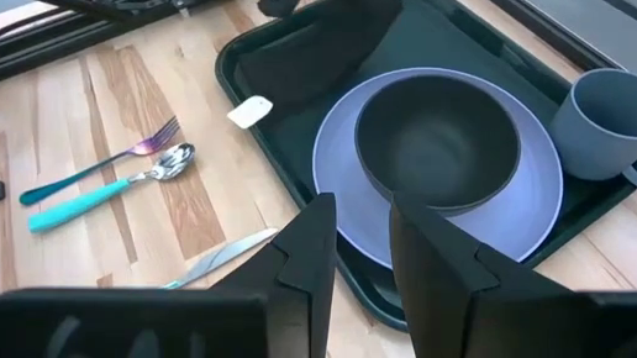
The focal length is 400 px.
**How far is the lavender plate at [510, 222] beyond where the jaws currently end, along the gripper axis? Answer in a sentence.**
The remaining forward travel before the fingers are even with the lavender plate at [510, 222] is 24.2 cm.

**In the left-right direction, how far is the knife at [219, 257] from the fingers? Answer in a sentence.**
Compared with the fingertips, the knife at [219, 257] sits off to the side by 11.7 cm to the left.

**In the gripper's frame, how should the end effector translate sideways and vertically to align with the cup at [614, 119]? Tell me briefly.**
You'd move 28.6 cm to the right and 6.8 cm down.

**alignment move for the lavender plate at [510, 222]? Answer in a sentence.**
To center the lavender plate at [510, 222] on the tool axis, the gripper moves 17.1 cm to the right and 15.8 cm down.

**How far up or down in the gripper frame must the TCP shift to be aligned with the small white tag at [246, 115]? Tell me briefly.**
You'd move 9.0 cm down.

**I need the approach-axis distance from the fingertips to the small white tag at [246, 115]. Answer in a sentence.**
To be level with the small white tag at [246, 115], the gripper must still advance 37.4 cm.

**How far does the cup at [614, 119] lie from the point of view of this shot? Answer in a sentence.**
In camera coordinates, the cup at [614, 119] has a depth of 40.7 cm.

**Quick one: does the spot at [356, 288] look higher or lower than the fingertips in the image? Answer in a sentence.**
In the image, the spot at [356, 288] appears lower than the fingertips.

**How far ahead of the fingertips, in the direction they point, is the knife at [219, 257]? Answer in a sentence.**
The fingertips would draw level with the knife at [219, 257] after a forward move of 24.5 cm.

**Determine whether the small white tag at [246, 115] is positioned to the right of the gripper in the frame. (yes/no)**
No

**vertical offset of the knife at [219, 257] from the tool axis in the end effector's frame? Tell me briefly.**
Move 20.1 cm down.

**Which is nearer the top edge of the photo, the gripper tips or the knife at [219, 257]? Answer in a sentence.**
The gripper tips are closer to the top edge than the knife at [219, 257].

